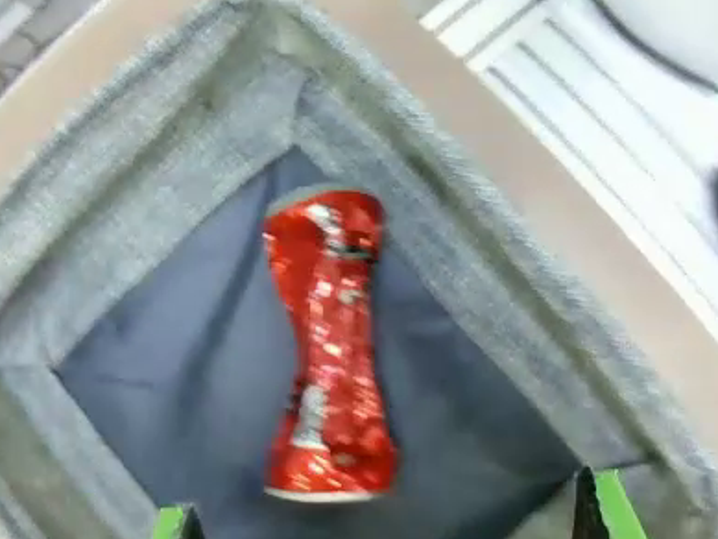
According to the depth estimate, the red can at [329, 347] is 25.5 cm from the camera.
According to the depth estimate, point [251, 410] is 29.3 cm from the camera.
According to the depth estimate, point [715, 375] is 28.7 cm from the camera.
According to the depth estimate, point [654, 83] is 44.7 cm from the camera.
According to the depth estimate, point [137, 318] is 30.3 cm from the camera.
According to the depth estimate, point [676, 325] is 29.2 cm from the camera.
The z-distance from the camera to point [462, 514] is 27.9 cm.
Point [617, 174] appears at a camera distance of 44.6 cm.
